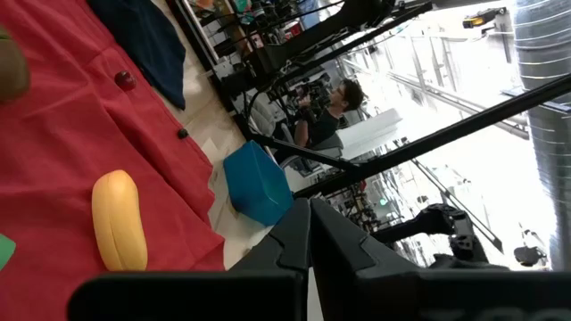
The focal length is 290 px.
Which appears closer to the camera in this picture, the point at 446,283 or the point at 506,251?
the point at 446,283

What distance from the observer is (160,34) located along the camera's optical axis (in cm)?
51.1

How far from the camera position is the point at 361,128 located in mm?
4417

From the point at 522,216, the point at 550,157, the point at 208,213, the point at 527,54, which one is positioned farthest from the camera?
the point at 522,216

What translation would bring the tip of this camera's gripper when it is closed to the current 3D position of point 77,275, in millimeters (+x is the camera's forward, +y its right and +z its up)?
(97, -162, -62)

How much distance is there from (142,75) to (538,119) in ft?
10.36

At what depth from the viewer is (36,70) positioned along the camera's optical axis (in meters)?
0.23

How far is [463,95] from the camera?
3672 millimetres

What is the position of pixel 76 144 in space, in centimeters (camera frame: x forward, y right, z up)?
(24.6, -18.1, 1.6)

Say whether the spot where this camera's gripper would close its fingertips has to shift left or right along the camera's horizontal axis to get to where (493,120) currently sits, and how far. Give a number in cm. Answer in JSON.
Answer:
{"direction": "right", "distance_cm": 50.6}

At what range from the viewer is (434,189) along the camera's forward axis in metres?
4.29

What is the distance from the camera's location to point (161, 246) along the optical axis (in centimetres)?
29.5

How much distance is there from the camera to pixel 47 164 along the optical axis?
21.8cm

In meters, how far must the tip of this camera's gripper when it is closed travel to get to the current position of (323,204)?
0.01

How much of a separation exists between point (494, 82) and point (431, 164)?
1.51m

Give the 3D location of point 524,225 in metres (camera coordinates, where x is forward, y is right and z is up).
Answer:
(3.421, 2.834, -0.743)

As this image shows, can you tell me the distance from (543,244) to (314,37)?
392.9cm

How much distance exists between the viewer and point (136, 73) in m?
0.39

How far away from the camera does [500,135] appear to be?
3.37m

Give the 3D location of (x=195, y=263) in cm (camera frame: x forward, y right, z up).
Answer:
(33.2, -10.5, -11.6)

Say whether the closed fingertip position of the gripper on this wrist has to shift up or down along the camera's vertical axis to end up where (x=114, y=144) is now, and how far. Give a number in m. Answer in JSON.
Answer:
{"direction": "up", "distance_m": 0.037}

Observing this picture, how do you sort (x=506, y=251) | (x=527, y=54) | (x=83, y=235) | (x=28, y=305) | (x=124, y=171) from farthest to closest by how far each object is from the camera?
1. (x=506, y=251)
2. (x=527, y=54)
3. (x=124, y=171)
4. (x=83, y=235)
5. (x=28, y=305)

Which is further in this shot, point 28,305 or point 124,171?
point 124,171

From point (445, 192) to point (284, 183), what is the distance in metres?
4.24

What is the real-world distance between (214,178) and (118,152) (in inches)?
8.31

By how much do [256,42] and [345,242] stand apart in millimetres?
1955

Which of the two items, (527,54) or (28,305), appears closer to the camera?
(28,305)
